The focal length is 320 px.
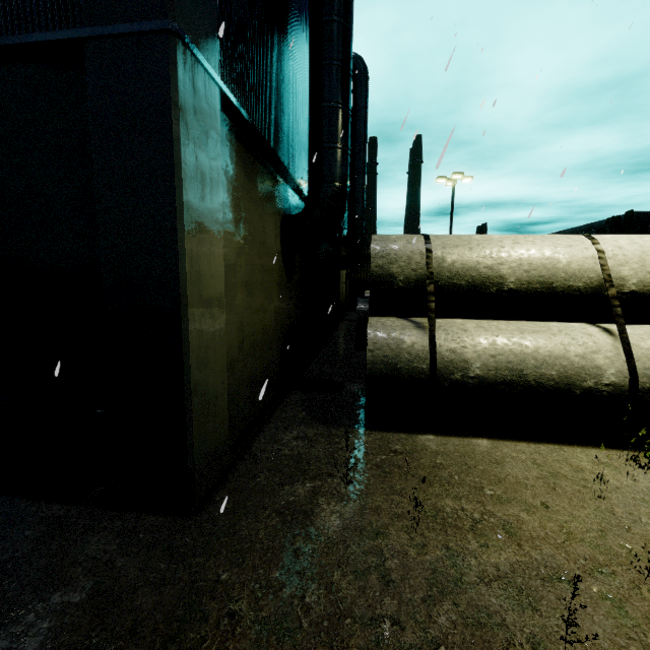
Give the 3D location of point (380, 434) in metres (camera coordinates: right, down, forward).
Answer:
(0.99, 1.95, 5.82)

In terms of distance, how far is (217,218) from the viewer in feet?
13.4

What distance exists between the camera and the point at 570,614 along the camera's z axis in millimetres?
2367

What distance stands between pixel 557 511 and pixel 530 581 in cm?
130

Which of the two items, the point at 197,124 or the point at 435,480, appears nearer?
the point at 197,124

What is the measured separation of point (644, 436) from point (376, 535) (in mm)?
5517

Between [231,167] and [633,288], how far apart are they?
7.35 metres

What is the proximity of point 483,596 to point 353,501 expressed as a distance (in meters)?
1.59

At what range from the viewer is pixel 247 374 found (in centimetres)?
585

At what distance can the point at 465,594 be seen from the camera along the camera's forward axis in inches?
113

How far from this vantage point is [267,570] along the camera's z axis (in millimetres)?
3072

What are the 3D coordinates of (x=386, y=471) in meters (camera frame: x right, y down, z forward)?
(0.88, 2.11, 4.68)

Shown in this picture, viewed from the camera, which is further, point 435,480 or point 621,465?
point 621,465

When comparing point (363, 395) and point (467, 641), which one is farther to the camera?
point (363, 395)

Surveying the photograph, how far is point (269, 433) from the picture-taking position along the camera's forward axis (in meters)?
5.79

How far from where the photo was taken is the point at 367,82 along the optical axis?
63.7 ft

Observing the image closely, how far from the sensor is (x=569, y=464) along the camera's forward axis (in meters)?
4.94

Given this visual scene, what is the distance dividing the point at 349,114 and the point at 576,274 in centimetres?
580

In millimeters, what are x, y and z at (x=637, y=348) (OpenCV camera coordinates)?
(5221, 399, 5434)

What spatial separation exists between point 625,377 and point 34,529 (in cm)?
833

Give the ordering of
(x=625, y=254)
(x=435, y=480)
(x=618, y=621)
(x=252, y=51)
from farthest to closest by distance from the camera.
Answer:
(x=625, y=254), (x=252, y=51), (x=435, y=480), (x=618, y=621)

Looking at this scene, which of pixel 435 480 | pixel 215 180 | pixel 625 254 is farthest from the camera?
pixel 625 254

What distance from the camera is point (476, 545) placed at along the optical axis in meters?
3.39
